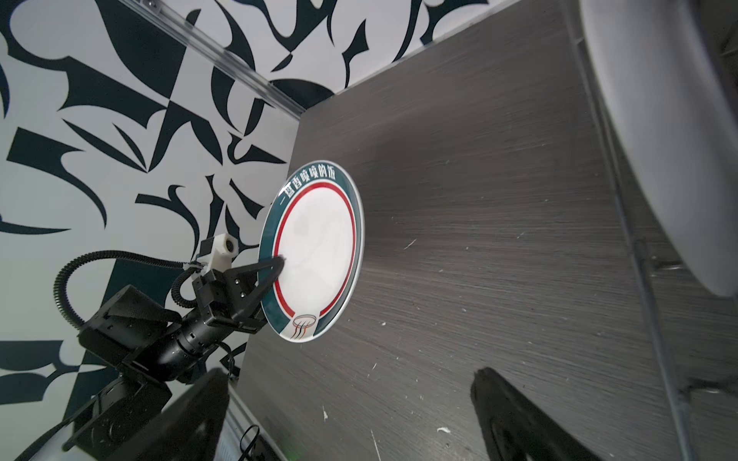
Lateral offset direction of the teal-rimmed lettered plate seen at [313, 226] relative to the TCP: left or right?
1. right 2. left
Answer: 2
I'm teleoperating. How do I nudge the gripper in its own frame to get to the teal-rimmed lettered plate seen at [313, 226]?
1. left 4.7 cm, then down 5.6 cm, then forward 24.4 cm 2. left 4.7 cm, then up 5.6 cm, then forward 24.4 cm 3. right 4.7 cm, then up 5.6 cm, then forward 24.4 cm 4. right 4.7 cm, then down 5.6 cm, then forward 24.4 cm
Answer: 1
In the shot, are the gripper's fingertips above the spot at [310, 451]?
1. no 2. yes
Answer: 2
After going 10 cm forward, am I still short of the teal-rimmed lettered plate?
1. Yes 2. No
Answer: 1
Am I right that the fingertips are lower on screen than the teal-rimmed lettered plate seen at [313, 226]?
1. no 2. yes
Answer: 2
